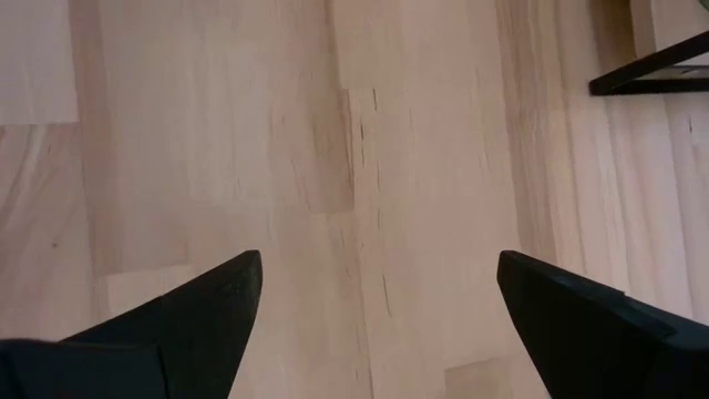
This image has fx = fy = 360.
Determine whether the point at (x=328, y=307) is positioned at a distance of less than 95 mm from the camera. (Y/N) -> N
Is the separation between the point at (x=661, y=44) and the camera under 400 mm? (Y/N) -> Y
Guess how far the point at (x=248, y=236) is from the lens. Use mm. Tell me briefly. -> Around 197 mm.
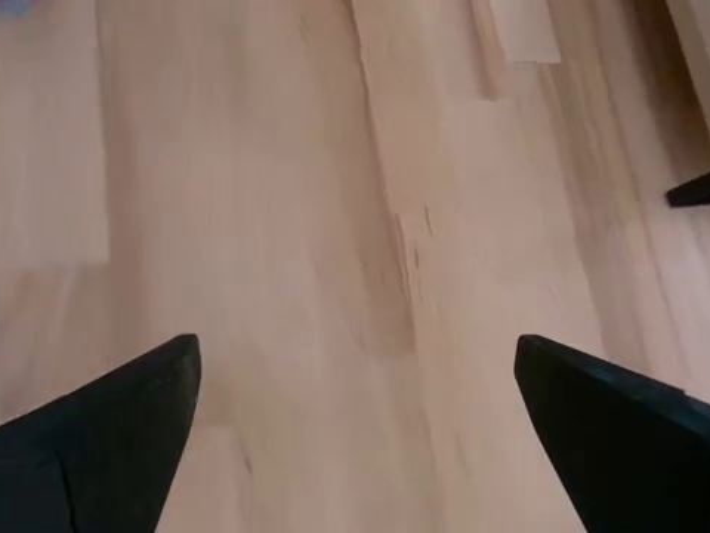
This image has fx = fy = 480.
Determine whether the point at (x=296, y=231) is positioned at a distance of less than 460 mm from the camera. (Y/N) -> Y
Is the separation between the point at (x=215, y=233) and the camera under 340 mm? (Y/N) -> Y
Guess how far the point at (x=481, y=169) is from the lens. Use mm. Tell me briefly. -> Around 277 mm.
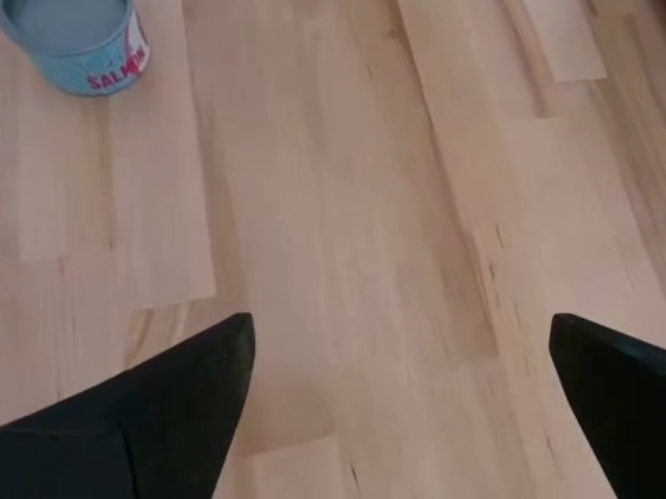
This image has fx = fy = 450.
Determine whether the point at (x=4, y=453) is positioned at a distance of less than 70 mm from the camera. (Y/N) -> Y
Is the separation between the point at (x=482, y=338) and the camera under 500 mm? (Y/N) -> Y
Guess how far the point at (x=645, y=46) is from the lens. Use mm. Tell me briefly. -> Around 305 mm.
